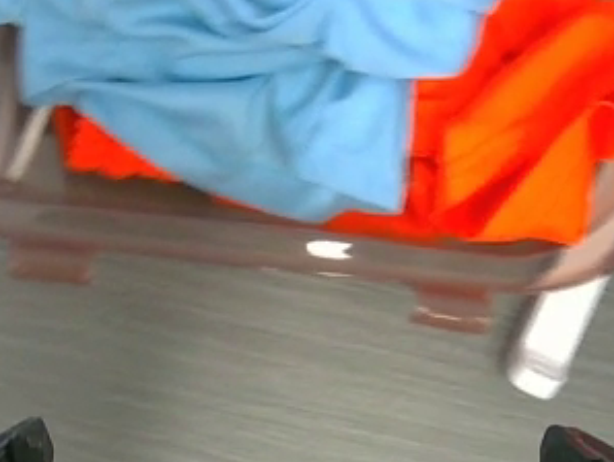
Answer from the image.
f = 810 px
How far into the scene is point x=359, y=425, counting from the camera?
~463 mm

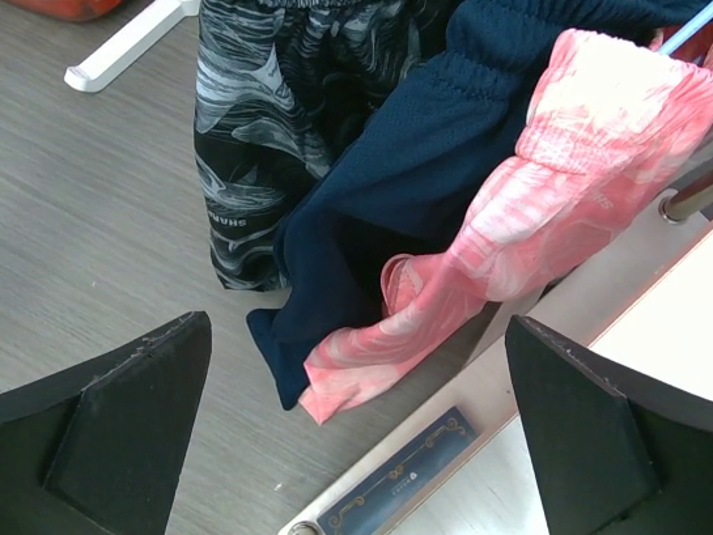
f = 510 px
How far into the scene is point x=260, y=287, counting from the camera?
~503 mm

